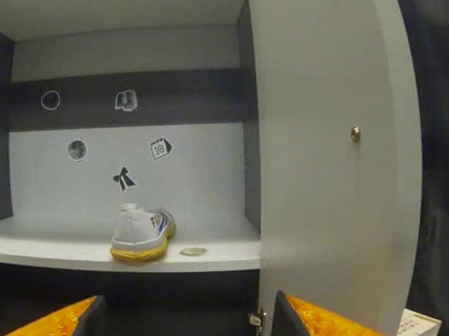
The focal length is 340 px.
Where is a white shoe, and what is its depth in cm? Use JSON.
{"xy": [146, 227], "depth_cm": 38.4}
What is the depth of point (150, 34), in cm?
64.6
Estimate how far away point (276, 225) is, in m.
0.321
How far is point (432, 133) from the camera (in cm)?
81.7
